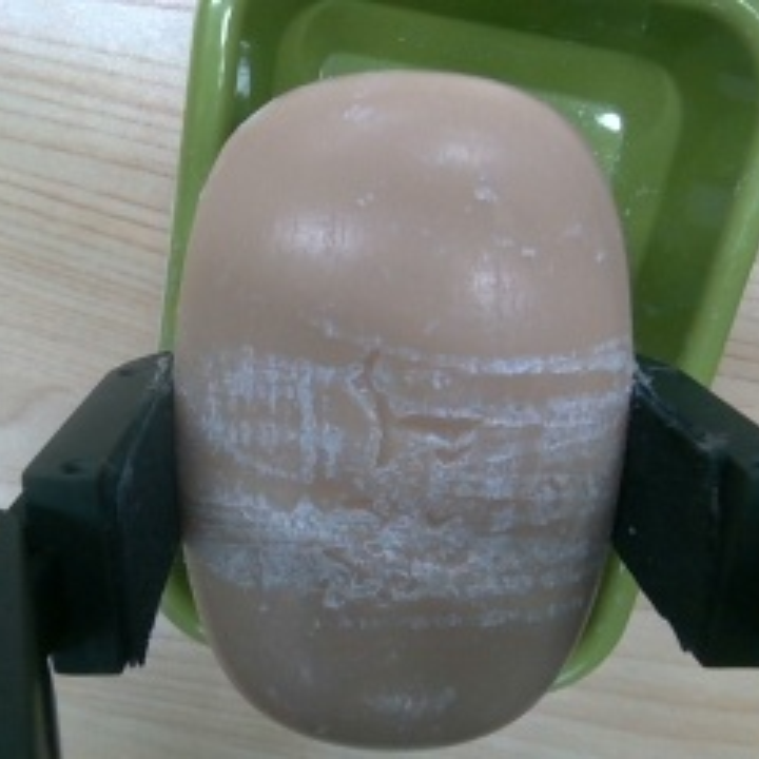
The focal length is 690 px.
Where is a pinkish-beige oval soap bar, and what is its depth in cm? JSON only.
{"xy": [403, 362], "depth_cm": 6.7}
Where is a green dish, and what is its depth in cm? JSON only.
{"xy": [668, 74], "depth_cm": 12.2}
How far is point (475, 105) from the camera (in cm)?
6.7
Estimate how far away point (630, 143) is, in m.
0.129
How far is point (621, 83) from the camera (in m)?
0.126
